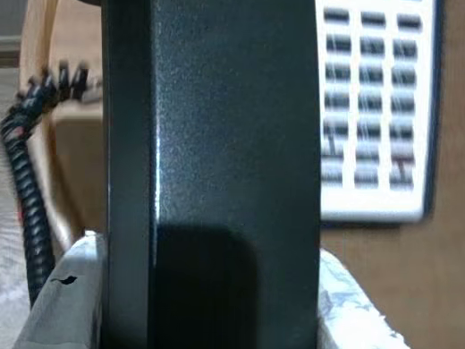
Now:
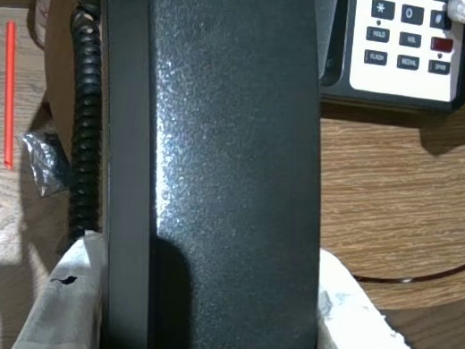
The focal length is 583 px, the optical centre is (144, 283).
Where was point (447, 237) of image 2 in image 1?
[421, 343]
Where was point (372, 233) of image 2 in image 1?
hidden
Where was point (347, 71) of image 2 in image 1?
hidden
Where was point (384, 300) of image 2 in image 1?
out of view
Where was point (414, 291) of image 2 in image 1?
out of view
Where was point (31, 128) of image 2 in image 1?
hidden
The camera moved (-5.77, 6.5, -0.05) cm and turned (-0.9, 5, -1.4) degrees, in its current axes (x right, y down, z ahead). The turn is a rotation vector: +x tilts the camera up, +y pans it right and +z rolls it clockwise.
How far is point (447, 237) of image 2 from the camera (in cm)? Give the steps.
Match in image 1: (421, 343)
Lens distortion: small
With the camera's turn undone = (421, 343) rotated by (0.9, -5, 1.4) degrees = (359, 338)
Disparity in y = 338 - 237 = 101 px
Pixels from centre = 338 - 283 = 55 px
Depth = (focal length · move down - pixels from centre · move ahead) / disparity = (583 · 6.5 - 55 · (-0.05)) / 101 = (3789.5 - (-2.75)) / 101 = 3792.25 / 101 = 37.5 cm
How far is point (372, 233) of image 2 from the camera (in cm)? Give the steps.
Match in image 1: hidden, so can't triangulate
Estimated depth ≈ 36.3 cm
